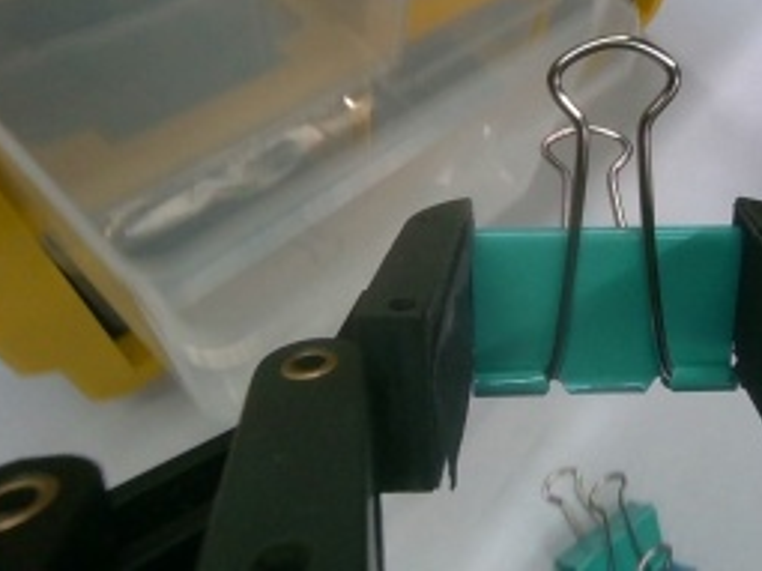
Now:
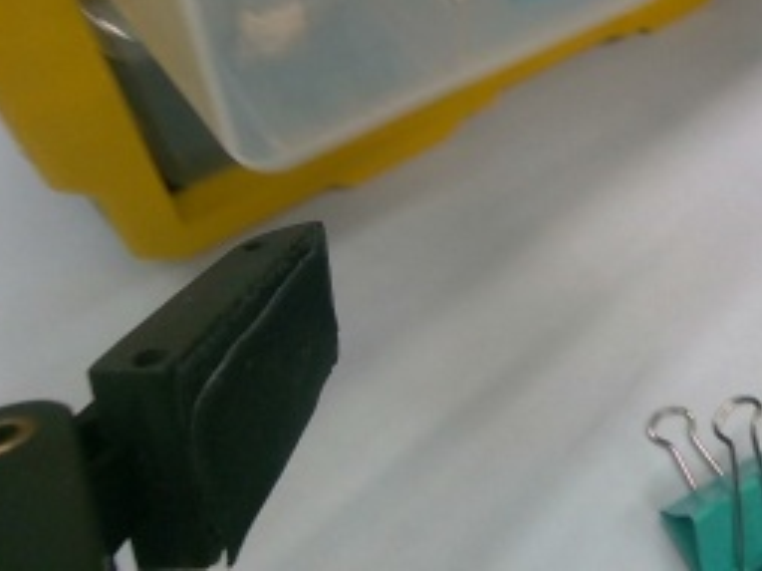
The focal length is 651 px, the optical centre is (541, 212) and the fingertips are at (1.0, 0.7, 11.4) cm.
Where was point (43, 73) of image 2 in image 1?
[16, 306]
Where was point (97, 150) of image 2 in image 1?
[61, 340]
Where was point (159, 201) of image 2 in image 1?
[111, 353]
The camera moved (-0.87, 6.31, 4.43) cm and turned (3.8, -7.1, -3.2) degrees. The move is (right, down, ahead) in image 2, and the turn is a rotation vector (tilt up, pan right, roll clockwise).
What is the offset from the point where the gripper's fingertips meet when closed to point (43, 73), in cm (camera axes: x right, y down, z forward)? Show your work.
Match in image 1: (16, 306)
Lens distortion: small
Corrected for the turn = (16, 306) rotated by (-3.8, 7.1, 3.2) degrees = (128, 315)
Shift in y = 315 - 73 = 242 px
Pixels from centre = 315 - 212 = 103 px
Depth = (focal length × move down - pixels from centre × move ahead) / shift = (651 × 6.31 - 103 × 4.43) / 242 = (4107.81 - 456.29) / 242 = 3651.52 / 242 = 15.1 cm
Right of the camera ≈ -11.7 cm
Down from the camera ≈ -3.3 cm
From the fingertips = (right, down, depth) - fingertips = (-11.7, -3.3, 15.1) - (1.0, 0.7, 11.4) = (-12.7, -4.0, 3.7) cm
Between the fingers? no
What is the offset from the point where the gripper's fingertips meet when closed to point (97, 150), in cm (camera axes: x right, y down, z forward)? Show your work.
Match in image 1: (61, 340)
Lens distortion: small
Corrected for the turn = (61, 340) rotated by (-3.8, 7.1, 3.2) degrees = (163, 350)
Shift in y = 350 - 150 = 200 px
Pixels from centre = 350 - 212 = 138 px
Depth = (focal length × move down - pixels from centre × move ahead) / shift = (651 × 6.31 - 138 × 4.43) / 200 = (4107.81 - 611.34) / 200 = 3496.47 / 200 = 17.5 cm
Right of the camera ≈ -12.1 cm
Down from the camera ≈ -1.7 cm
From the fingertips = (right, down, depth) - fingertips = (-12.1, -1.7, 17.5) - (1.0, 0.7, 11.4) = (-13.1, -2.4, 6.1) cm
Between the fingers? no
